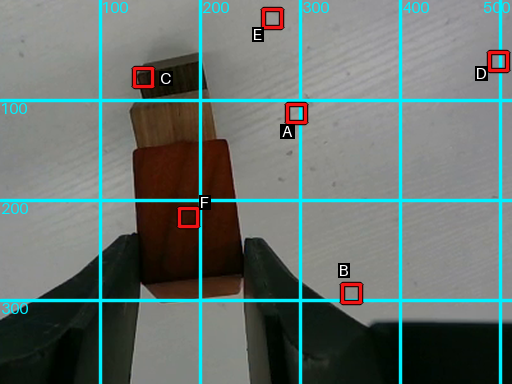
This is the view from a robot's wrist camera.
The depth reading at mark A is 10 inches.
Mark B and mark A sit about 5 inches from each other.
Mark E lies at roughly 10 inches from the camera.
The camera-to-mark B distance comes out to 12 inches.
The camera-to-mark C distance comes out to 9 inches.
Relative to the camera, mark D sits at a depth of 10 inches.
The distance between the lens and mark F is 6 inches.
